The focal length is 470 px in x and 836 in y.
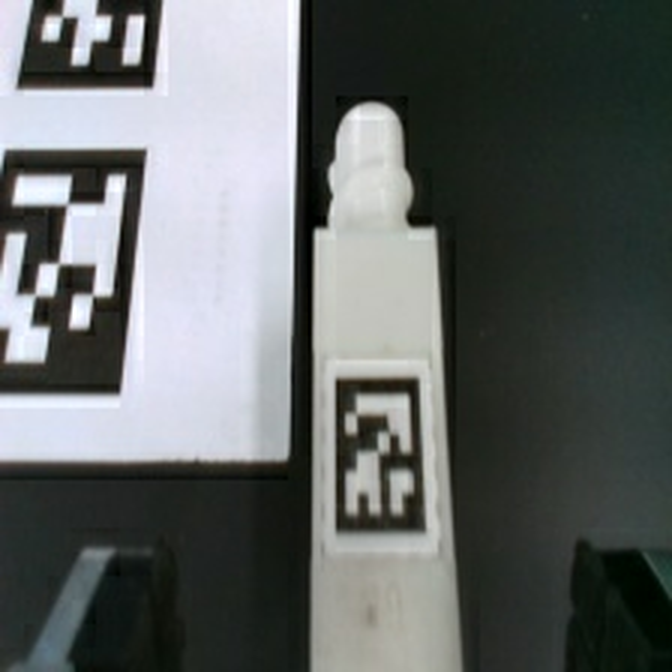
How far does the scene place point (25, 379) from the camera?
139 mm

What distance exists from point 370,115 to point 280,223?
36mm

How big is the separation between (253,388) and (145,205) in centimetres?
5.1

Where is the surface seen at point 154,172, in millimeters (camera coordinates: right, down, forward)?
(-61, -29, 155)

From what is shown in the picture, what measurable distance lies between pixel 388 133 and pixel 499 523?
6.8 centimetres

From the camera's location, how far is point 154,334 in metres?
0.142

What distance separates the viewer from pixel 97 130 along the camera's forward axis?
0.158m

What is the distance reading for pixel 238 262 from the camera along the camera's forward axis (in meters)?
0.148

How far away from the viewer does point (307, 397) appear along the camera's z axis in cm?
13.8

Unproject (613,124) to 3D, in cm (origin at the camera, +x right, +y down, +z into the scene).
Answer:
(9.1, -3.9, 15.9)

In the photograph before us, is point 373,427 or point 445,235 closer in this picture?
point 373,427

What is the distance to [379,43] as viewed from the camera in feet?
0.547

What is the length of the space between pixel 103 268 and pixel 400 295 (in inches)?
3.71

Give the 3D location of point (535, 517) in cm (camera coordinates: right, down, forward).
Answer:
(5.4, 2.9, 13.1)

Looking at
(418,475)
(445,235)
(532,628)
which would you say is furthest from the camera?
(445,235)

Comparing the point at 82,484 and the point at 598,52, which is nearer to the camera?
the point at 82,484

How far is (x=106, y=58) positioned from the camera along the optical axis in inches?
6.50

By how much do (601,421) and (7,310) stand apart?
17.7 cm

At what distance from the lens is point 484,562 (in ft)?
0.421

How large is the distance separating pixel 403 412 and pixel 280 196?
67mm

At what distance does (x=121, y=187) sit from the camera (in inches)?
6.05

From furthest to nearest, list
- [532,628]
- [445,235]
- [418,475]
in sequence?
1. [445,235]
2. [532,628]
3. [418,475]

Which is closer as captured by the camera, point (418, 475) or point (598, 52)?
point (418, 475)
